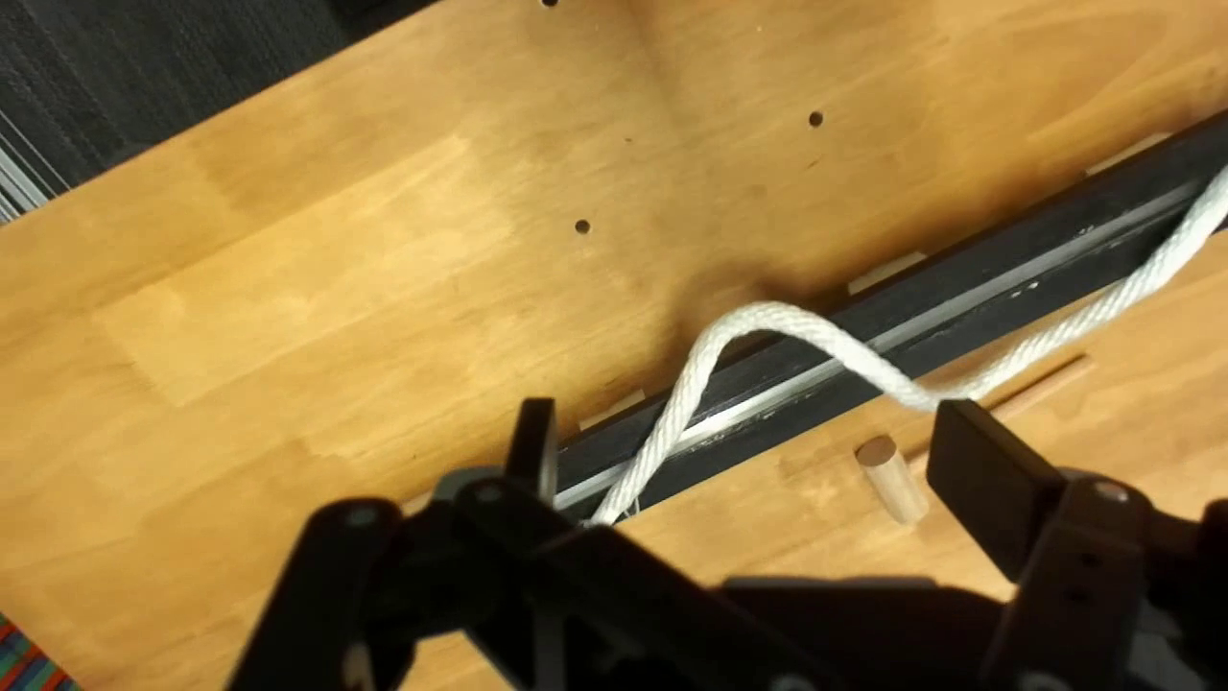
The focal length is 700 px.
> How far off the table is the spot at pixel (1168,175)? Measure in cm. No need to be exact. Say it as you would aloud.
Five centimetres.
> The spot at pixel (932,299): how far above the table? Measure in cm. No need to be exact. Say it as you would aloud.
Five centimetres.
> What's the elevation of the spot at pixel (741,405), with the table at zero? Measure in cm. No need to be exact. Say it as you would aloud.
Six centimetres.
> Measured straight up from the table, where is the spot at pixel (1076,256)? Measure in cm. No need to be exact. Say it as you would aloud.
Five centimetres.
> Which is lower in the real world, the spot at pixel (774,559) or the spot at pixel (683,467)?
The spot at pixel (774,559).
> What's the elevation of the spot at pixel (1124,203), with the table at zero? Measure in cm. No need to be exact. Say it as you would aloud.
Five centimetres.
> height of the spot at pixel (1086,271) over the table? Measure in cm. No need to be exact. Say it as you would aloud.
Five centimetres.
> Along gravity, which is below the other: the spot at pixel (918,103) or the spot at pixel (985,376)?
The spot at pixel (918,103).
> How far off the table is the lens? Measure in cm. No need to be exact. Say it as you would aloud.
Forty-five centimetres.
